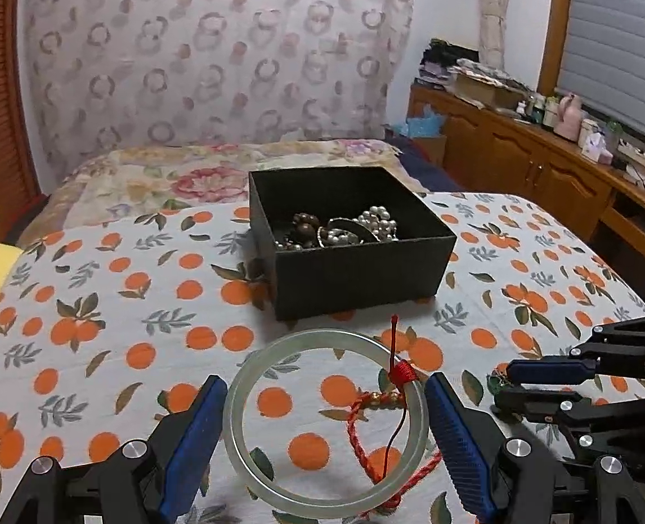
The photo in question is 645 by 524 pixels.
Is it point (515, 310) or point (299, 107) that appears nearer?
point (515, 310)

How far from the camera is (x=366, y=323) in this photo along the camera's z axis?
23.5 centimetres

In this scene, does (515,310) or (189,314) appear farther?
(515,310)

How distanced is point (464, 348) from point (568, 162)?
1.409 metres

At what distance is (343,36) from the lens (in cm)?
177.5

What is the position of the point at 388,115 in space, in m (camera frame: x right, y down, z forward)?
(0.446, -1.015, 2.202)

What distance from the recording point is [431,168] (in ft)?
4.236

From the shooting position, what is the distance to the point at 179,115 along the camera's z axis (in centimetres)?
177.6

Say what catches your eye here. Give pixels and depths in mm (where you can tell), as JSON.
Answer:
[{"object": "pale jade bangle", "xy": [325, 421]}, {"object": "red tassel knot", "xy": [401, 372], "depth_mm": 117}]

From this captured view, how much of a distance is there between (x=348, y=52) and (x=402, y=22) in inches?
16.87

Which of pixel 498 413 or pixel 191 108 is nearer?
pixel 498 413

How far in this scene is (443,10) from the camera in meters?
1.780

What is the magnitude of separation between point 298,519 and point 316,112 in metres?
2.189

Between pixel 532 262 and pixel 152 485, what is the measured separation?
0.378 meters

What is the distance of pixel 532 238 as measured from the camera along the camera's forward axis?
370mm

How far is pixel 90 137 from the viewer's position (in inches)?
63.94

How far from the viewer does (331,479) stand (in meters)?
0.145

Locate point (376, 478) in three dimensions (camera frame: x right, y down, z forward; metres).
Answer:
(0.027, 0.106, 0.145)
